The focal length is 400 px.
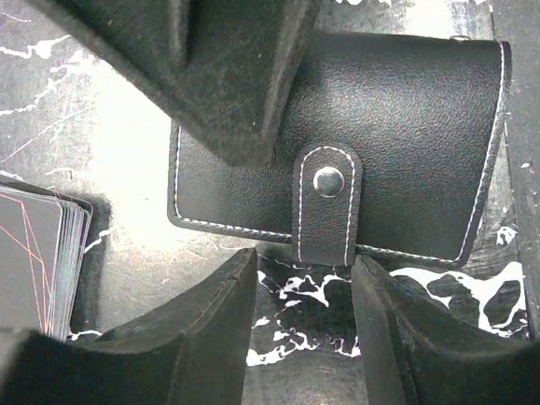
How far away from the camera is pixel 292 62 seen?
0.09m

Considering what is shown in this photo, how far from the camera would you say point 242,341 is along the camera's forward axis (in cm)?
11.7

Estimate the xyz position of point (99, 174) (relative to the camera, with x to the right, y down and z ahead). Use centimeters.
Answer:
(-7.0, -1.1, 17.3)

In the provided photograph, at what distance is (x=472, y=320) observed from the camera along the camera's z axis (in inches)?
5.51

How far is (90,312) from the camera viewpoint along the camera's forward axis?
0.18m

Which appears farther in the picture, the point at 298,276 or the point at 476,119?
the point at 298,276

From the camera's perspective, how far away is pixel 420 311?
85mm

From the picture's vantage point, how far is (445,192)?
0.12 m

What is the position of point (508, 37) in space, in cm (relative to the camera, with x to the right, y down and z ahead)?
(8.6, -5.9, 13.7)

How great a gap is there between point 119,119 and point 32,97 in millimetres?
42

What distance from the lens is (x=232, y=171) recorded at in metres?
0.14

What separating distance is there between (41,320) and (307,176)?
0.394 feet

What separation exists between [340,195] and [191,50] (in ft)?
0.20

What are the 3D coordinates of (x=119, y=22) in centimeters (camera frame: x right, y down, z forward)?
(-2.7, -3.2, 7.6)

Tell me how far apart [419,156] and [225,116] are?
59mm

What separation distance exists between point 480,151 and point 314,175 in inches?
1.94

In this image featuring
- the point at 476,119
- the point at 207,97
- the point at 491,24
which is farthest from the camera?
the point at 491,24

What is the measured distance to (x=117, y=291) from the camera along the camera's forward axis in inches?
6.81

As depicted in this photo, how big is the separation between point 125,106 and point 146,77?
92mm

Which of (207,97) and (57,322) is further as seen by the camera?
(57,322)

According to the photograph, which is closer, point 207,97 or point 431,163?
point 207,97

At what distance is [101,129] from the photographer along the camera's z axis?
0.17m

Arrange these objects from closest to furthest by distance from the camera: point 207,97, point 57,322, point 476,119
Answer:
point 207,97 < point 476,119 < point 57,322
